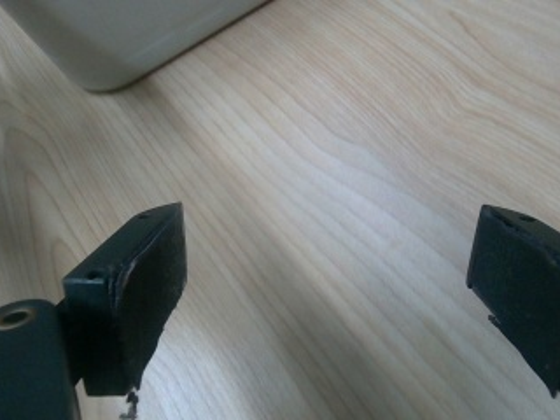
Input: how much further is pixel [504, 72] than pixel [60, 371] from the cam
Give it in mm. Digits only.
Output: 123
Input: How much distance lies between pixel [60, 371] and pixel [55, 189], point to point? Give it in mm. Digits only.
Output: 160
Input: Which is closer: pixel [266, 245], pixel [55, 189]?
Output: pixel [266, 245]
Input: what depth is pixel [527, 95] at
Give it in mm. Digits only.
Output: 164
